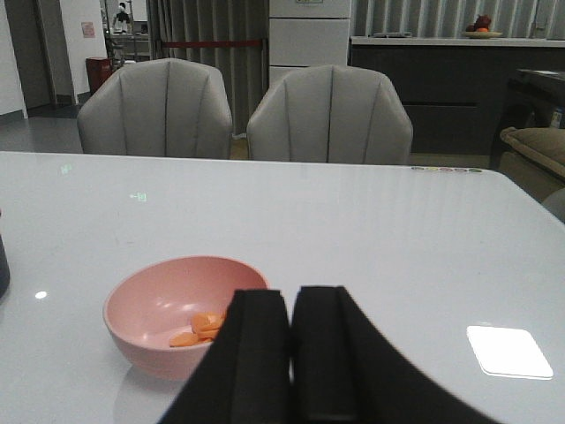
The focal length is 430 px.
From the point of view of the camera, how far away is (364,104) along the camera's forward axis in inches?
51.28

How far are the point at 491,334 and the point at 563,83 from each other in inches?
63.80

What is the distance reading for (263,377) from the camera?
8.3 cm

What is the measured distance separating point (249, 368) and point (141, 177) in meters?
0.790

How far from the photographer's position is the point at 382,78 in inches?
51.73

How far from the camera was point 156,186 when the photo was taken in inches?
30.64

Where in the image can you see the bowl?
[177, 321]

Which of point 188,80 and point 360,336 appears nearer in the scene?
point 360,336

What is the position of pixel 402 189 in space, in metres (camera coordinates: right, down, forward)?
(0.220, -0.022, 0.785)

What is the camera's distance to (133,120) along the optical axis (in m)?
1.418

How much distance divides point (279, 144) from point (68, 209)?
0.740 metres

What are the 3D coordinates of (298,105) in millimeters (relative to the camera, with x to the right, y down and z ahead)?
(58, -296, 1337)

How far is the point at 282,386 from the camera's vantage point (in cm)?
8.2

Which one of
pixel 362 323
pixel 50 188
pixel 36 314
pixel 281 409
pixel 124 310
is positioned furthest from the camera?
pixel 50 188

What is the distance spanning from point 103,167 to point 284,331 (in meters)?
0.861

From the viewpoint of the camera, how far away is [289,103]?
133.3 centimetres

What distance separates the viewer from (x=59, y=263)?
52.6cm

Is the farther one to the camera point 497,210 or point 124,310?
point 497,210
